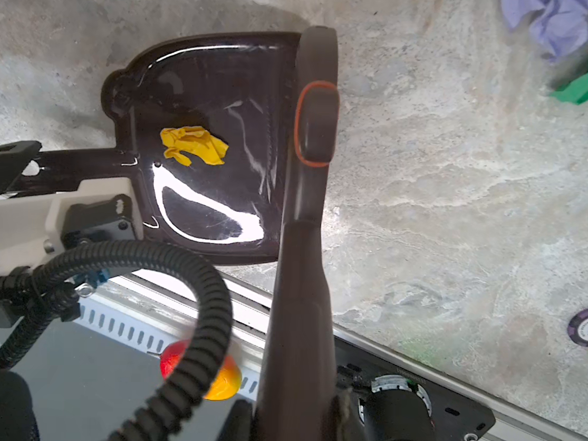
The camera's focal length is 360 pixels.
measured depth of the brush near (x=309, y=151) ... 13.1 cm
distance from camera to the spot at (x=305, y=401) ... 8.2 cm
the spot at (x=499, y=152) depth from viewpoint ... 27.0 cm
